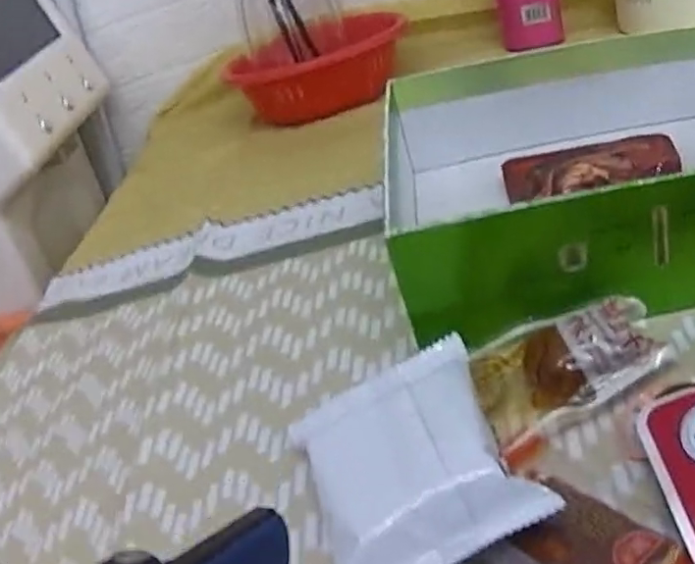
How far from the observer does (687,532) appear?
19.9 centimetres

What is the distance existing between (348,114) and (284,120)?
0.063 meters

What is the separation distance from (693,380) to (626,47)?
0.263m

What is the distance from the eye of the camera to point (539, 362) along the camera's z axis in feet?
0.907

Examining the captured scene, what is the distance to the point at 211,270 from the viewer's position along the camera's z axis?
18.22 inches

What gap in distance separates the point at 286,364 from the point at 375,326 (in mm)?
48

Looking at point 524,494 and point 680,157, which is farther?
point 680,157

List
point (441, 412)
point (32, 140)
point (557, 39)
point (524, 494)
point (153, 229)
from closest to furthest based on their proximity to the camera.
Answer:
1. point (524, 494)
2. point (441, 412)
3. point (153, 229)
4. point (32, 140)
5. point (557, 39)

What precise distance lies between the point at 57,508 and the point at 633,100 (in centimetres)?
42.2

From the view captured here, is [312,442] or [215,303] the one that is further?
[215,303]

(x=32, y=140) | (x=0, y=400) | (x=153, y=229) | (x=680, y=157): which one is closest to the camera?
(x=680, y=157)

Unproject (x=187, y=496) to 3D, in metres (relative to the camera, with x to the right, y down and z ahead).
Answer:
(-0.072, 0.090, 0.302)

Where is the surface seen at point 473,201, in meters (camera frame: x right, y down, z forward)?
(0.075, -0.049, 0.437)

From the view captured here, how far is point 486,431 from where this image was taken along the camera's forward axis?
0.241 m

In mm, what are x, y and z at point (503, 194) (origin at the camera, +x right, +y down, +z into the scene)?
(93, -53, 435)

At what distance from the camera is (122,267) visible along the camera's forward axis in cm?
52.1

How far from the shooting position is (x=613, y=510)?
0.222m

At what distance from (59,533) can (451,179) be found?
317mm

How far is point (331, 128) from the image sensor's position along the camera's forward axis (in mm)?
627

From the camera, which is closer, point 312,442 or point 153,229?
point 312,442

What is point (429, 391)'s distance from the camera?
269 millimetres

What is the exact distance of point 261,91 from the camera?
648mm

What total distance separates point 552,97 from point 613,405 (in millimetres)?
257
